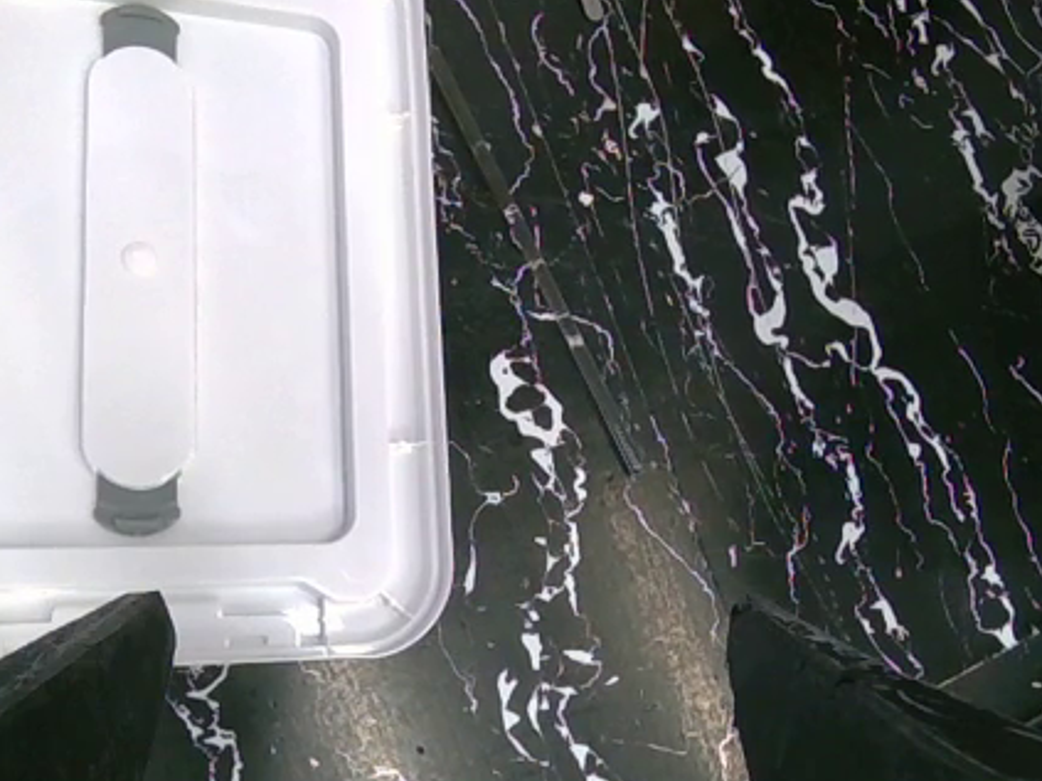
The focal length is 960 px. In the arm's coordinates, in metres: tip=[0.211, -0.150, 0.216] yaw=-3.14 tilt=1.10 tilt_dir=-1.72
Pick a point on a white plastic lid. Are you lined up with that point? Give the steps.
White plastic lid: pixel (109, 309)
Spot straight below the gripper: (276, 661)
Gap right in the image ≈ -0.066 m
Gap up in the image ≈ 0.122 m
Image right, in the arm's axes = (cos(yaw), sin(yaw)) = (cos(-3.14), sin(-3.14)) = (-1.000, -0.002)
Image up, in the arm's axes = (-sin(yaw), cos(yaw)) = (0.002, -1.000)
Move = gap right · image right + gap up · image up = -0.066 · (-1.000, -0.002) + 0.122 · (0.002, -1.000) = (0.066, -0.122) m
Goal = tip + move = (0.211, -0.150) + (0.066, -0.122) = (0.277, -0.272) m
Length of the move = √(0.066² + (-0.122)²) = 0.139 m
Lined up (within 0.02 m)? 0.139 ≥ 0.02, so no
